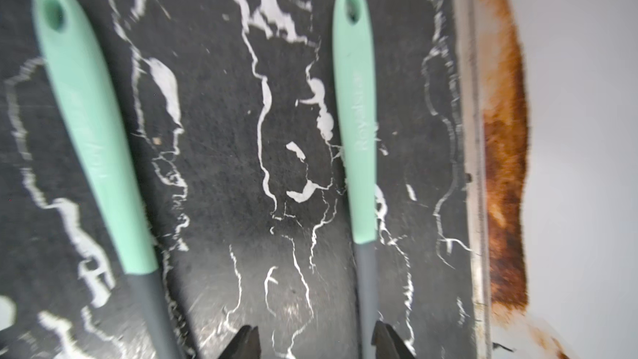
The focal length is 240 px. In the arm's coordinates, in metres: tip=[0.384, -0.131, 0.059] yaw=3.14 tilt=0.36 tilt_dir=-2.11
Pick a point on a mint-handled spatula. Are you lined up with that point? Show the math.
Mint-handled spatula: at (76, 66)
Going straight down, the gripper lands at: (304, 282)
Gap right in the image ≈ -0.089 m
Gap up in the image ≈ 0.097 m
Image right, in the arm's axes = (cos(yaw), sin(yaw)) = (cos(3.14), sin(3.14)) = (-1.000, 0.002)
Image up, in the arm's axes = (-sin(yaw), cos(yaw)) = (-0.002, -1.000)
Move = gap right × image right + gap up × image up = -0.089 × (-1.000, 0.002) + 0.097 × (-0.002, -1.000) = (0.089, -0.097) m
Target = tip + move = (0.384, -0.131) + (0.089, -0.097) = (0.473, -0.228) m
Length of the move = √(0.089² + (-0.097)²) = 0.132 m
Lined up (within 0.02 m)? 0.132 ≥ 0.02, so no
